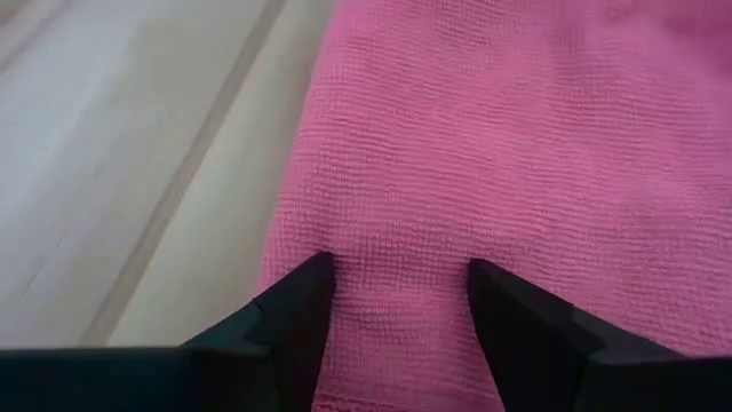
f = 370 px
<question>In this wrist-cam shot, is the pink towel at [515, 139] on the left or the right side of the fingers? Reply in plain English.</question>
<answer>Confirmed: right.</answer>
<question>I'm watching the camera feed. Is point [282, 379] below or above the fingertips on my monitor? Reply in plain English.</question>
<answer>Point [282, 379] appears below the fingertips in the image.</answer>
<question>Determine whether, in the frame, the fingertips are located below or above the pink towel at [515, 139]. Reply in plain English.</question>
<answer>In the frame, the fingertips are below the pink towel at [515, 139].</answer>
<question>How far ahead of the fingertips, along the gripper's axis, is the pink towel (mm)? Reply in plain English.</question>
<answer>Roughly 29 mm.</answer>
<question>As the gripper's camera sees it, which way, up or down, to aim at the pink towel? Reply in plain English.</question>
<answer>Up, in the camera frame.</answer>
